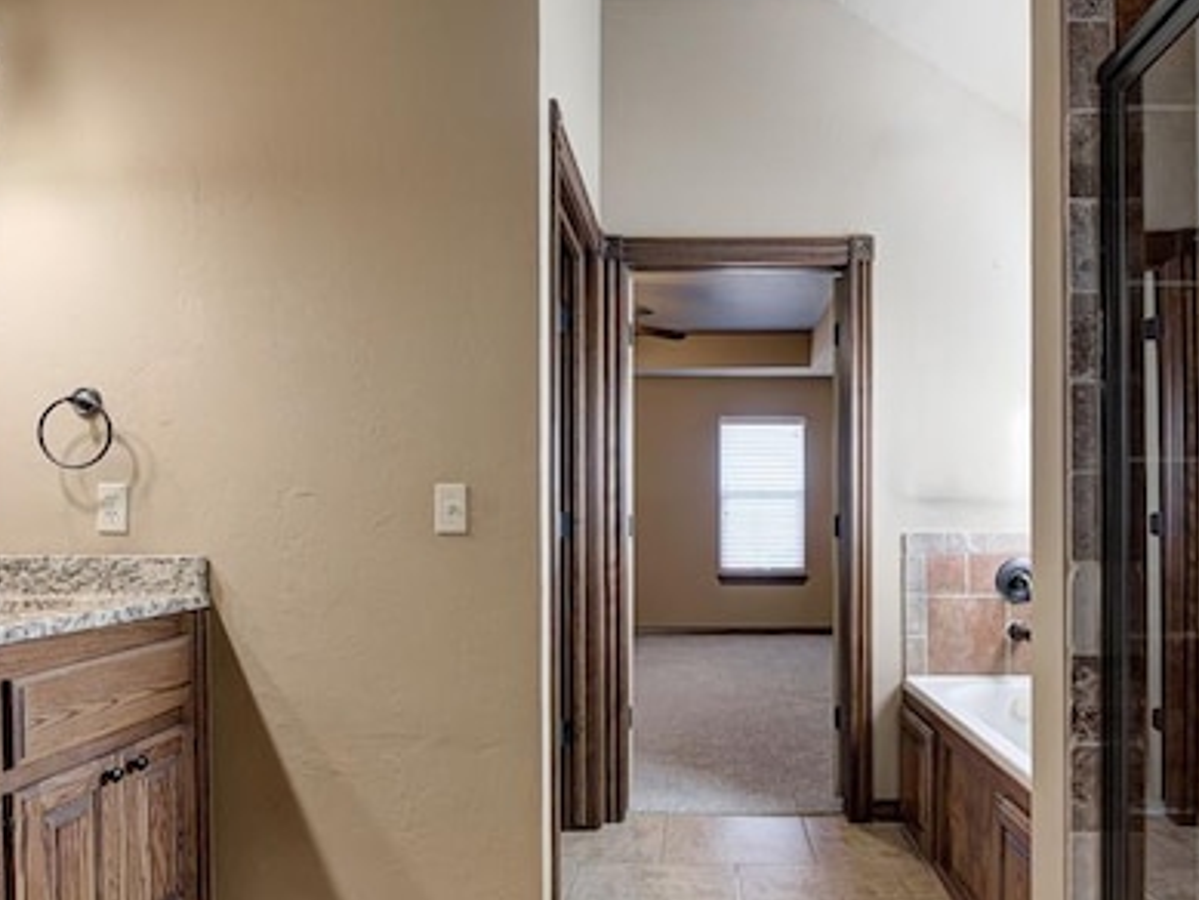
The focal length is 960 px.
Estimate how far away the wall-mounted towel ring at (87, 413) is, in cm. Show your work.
Edges: (76, 387), (75, 471)
Actual span ≈ 19.7 cm
Span in pixels = √((76 - 75)² + (471 - 387)²) = 84 px
Distance = focal length × actual span / span in pixels = 960 × 19.7 / 84 = 225.1 cm
